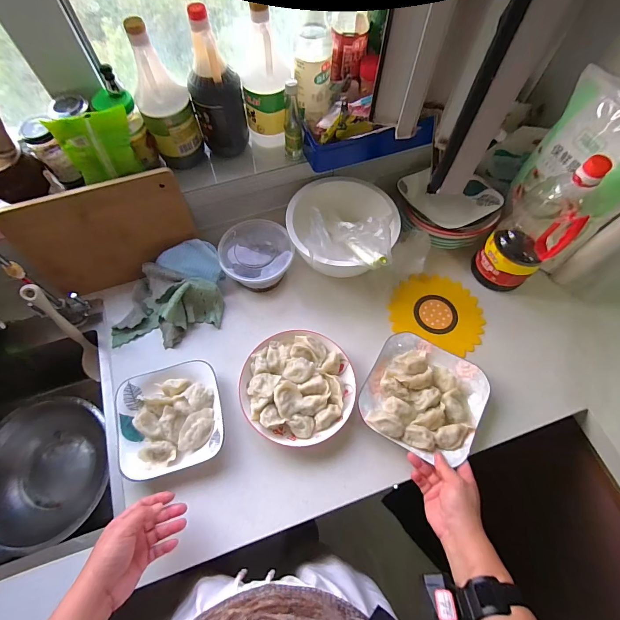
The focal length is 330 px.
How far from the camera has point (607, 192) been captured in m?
0.552

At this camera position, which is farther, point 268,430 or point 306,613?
point 268,430

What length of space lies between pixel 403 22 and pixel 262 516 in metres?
0.594

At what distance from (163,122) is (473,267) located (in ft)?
2.123

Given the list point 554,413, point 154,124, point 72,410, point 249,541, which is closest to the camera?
point 249,541

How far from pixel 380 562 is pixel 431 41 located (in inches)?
54.41

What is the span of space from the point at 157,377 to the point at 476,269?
0.665m

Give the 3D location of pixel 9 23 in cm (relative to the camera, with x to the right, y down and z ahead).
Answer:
(-41.3, -39.1, 44.9)

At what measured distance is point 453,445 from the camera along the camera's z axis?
1.741 feet

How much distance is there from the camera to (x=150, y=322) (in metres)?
0.649

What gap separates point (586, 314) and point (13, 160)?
3.497ft

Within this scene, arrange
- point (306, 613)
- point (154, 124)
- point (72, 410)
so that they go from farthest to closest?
point (72, 410)
point (154, 124)
point (306, 613)

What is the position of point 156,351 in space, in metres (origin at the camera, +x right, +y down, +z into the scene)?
(-0.297, 0.081, 0.626)

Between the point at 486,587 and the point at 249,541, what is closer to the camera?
the point at 486,587

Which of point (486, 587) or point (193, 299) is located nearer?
point (486, 587)

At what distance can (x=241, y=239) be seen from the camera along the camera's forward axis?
2.109 feet

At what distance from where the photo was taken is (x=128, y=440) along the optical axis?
0.530 m

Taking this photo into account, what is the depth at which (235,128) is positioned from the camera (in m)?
0.609

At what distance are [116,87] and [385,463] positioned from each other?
0.749 metres

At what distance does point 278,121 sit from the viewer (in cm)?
60.8

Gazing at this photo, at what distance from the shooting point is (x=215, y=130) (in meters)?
0.597

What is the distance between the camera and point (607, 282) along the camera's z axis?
0.657m

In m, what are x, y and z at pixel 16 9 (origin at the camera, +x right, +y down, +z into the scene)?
(-0.392, -0.400, 0.438)
